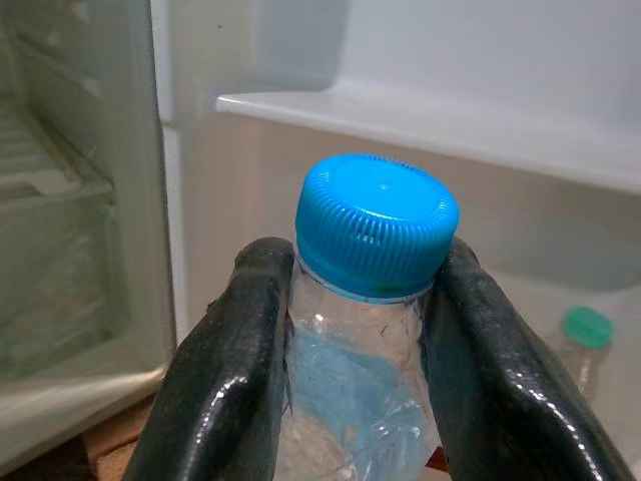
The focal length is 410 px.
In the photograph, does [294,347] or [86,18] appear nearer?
[294,347]

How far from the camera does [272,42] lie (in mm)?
245

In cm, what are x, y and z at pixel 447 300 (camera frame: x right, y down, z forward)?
(2.3, 1.2, 7.4)

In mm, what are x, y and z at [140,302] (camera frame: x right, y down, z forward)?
(-204, 76, 461)

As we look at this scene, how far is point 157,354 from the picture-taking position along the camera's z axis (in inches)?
18.95

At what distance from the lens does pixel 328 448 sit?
10.2 centimetres

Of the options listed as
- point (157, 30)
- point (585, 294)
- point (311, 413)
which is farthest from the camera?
point (585, 294)

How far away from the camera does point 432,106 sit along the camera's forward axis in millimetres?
245

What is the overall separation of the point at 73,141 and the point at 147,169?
0.503 ft

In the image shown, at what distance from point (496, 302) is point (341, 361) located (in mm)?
35

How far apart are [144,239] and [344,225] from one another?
1.220 ft

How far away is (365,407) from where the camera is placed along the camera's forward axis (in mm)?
94

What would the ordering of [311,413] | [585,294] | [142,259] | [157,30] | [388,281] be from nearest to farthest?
[388,281], [311,413], [157,30], [585,294], [142,259]

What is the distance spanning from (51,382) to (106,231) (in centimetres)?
18.5

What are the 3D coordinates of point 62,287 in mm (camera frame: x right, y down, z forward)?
(-287, 58, 453)

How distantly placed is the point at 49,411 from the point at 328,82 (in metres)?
0.450

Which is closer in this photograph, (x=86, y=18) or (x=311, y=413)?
(x=311, y=413)

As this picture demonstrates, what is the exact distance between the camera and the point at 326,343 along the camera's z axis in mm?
84

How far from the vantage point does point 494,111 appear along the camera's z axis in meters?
0.237

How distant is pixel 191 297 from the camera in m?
0.288

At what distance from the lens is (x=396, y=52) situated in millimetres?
242

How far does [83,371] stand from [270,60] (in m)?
0.436

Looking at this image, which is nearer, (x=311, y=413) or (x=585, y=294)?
(x=311, y=413)
